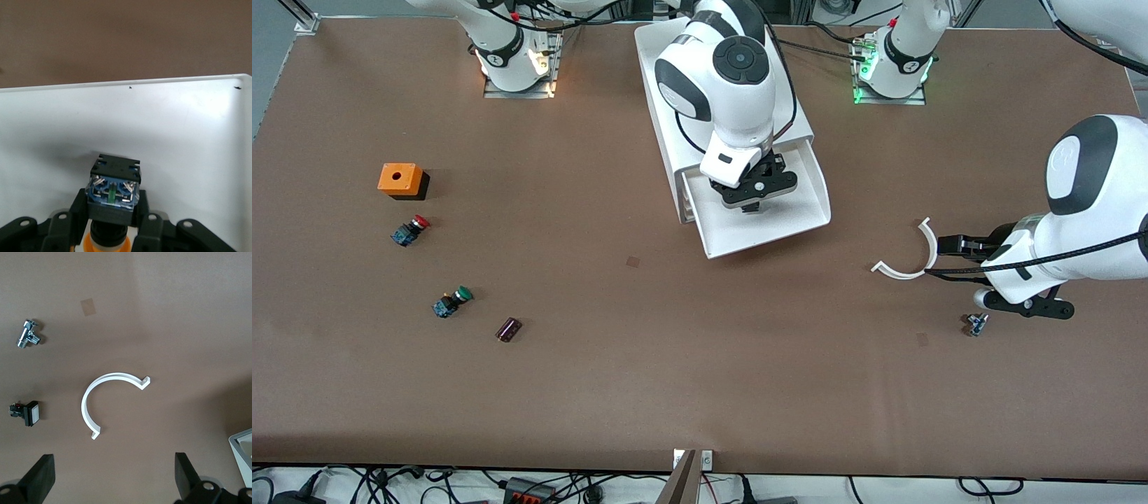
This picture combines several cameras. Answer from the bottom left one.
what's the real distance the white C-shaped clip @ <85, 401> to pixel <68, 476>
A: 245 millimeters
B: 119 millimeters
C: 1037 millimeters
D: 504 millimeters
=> A
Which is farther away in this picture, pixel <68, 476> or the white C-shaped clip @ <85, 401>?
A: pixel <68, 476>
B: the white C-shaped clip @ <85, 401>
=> A
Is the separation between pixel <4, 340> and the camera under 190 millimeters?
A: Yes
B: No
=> B
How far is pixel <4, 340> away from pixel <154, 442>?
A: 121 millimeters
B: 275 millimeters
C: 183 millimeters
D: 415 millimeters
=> D
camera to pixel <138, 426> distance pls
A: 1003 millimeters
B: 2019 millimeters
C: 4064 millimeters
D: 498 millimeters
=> D
